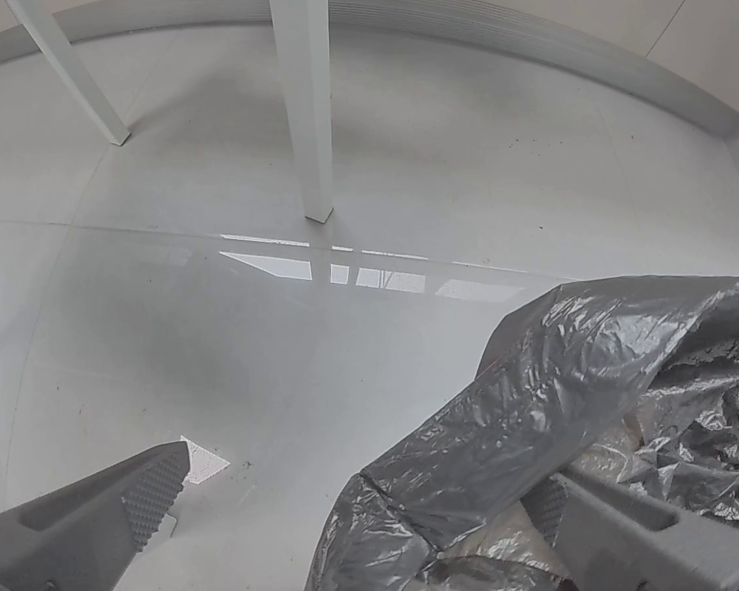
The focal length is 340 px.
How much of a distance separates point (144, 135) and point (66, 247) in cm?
19.6

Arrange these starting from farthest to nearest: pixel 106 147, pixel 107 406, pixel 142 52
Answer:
pixel 142 52 → pixel 106 147 → pixel 107 406

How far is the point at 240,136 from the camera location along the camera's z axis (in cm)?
41.3

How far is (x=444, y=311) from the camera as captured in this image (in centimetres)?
36.2

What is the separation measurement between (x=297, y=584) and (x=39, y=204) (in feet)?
1.916

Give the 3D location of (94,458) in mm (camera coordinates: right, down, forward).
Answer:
(-281, 174, 269)

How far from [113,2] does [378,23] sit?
50.3 cm

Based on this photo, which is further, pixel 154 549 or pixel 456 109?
pixel 456 109

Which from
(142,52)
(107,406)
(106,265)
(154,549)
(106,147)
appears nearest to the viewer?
(154,549)

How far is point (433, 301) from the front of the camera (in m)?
0.364

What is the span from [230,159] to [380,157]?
0.641ft

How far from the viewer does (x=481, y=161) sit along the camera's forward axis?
0.436m

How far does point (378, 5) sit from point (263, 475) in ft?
2.295

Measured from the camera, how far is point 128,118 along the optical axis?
0.411m

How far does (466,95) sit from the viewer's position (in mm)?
480

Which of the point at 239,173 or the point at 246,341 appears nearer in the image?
the point at 246,341

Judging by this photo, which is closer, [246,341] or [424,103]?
[246,341]

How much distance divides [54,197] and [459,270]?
56.2 cm

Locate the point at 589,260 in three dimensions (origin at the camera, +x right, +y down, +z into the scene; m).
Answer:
(0.290, -0.044, 0.407)

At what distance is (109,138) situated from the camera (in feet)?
1.236

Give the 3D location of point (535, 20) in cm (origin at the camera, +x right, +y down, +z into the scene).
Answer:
(28.0, -44.3, 42.9)

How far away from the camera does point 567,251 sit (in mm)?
406

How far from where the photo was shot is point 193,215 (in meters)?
0.369
